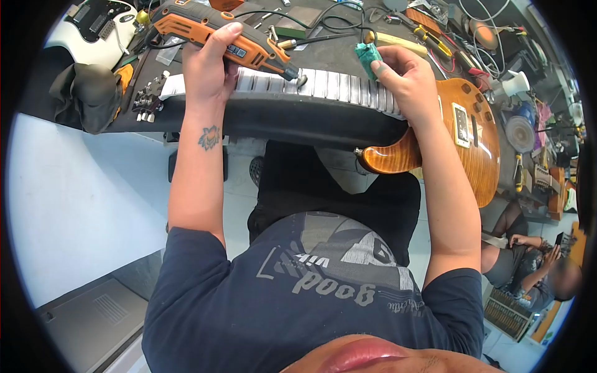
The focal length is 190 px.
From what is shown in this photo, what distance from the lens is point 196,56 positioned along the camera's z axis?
0.164 meters

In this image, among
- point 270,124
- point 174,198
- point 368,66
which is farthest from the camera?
point 270,124

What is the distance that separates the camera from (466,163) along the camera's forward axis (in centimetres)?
28.4

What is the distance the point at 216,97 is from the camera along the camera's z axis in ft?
0.704

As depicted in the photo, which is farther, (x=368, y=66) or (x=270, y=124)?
(x=270, y=124)

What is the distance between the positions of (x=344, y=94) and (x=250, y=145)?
2.844ft

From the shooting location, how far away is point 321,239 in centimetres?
32.9

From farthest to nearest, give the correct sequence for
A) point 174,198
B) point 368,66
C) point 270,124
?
point 270,124 → point 174,198 → point 368,66

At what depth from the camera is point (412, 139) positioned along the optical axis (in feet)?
0.927

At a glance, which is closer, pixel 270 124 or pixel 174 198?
pixel 174 198

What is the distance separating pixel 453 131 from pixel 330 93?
0.260 meters

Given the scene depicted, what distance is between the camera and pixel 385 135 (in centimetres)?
33.3

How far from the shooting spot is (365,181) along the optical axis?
108.9 cm

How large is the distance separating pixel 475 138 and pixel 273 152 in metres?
0.560

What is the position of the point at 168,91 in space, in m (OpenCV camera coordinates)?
(-0.240, -0.171, 0.251)

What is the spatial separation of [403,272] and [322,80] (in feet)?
1.099

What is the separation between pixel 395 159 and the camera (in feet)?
0.927

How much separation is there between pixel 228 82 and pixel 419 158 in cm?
33.0

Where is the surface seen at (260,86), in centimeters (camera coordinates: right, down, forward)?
(-6.3, -15.2, 25.9)

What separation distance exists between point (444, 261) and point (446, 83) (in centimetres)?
37.0

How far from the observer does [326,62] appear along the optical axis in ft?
1.078

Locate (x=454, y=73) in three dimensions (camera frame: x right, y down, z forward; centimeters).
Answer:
(43.0, -31.6, 33.4)
